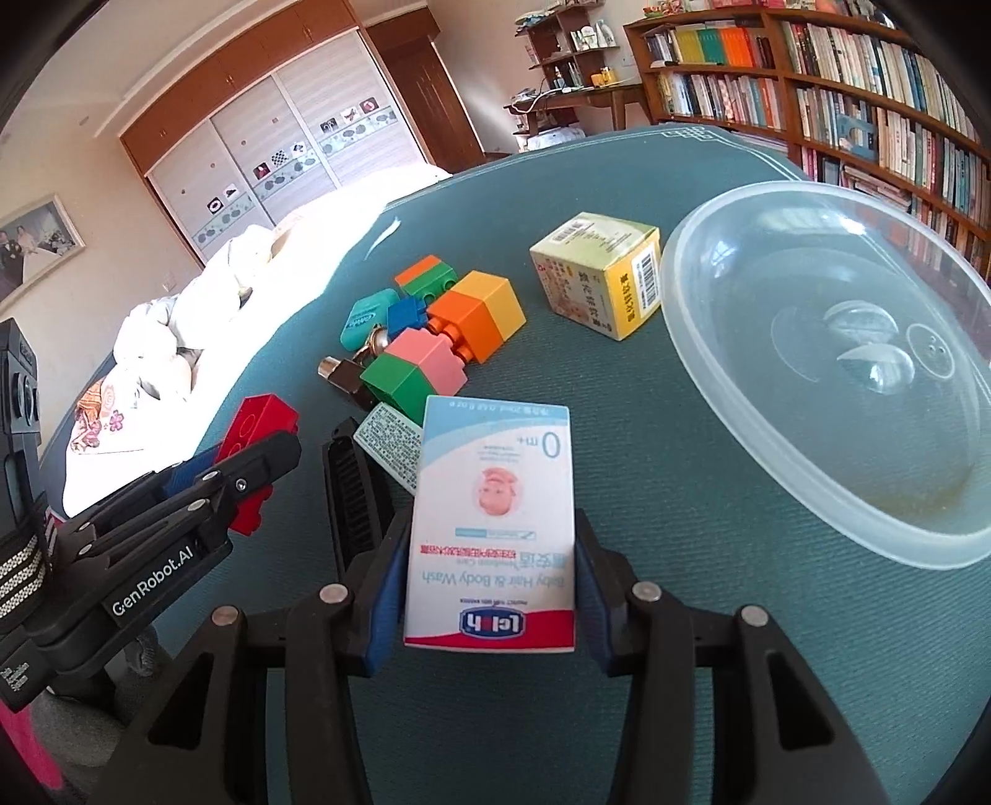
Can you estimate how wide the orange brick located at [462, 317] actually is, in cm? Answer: 2.5 cm
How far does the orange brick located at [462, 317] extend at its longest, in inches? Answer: 1.7 in
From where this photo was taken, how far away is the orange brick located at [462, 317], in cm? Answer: 18.0 cm
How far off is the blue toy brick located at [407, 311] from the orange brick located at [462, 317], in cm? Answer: 4.2 cm
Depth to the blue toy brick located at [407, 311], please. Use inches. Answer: 8.0 in
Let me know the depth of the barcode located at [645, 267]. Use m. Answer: 0.153 m
